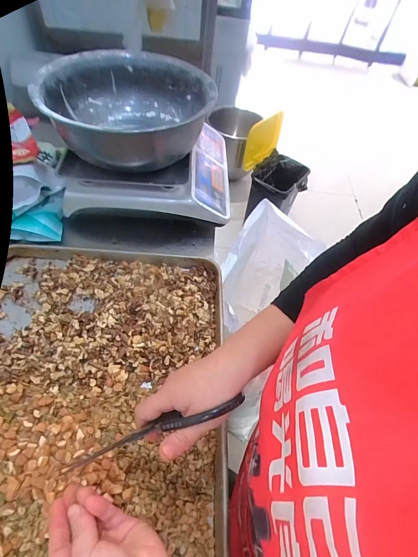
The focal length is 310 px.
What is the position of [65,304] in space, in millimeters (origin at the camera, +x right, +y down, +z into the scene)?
(-242, 44, 531)

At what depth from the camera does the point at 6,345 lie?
48.0 centimetres

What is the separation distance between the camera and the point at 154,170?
56.9 cm

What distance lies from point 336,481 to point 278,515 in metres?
0.064

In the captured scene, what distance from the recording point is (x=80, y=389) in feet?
1.467

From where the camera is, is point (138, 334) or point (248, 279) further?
point (248, 279)

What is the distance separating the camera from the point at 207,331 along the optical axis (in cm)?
52.5

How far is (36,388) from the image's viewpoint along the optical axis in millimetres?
445

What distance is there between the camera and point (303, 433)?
7.51 inches

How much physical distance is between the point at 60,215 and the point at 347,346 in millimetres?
591

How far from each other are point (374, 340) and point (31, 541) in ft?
1.422

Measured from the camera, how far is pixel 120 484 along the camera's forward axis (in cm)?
38.5

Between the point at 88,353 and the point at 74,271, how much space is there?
6.50 inches

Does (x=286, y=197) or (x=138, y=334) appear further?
(x=286, y=197)

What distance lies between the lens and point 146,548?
26.4cm

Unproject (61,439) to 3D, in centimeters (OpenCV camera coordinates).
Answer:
(-18.9, 20.7, 40.3)

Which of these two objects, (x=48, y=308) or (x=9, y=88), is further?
(x=9, y=88)

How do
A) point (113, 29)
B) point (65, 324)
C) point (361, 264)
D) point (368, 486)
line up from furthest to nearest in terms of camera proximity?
point (113, 29) > point (65, 324) > point (361, 264) > point (368, 486)

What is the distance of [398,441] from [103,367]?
0.403 meters

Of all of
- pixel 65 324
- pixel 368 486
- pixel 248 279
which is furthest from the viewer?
pixel 248 279

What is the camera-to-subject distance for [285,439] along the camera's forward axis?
215 millimetres

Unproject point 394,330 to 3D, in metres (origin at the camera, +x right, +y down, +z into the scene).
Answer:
(0.096, 0.027, 0.163)

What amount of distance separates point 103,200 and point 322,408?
538 mm
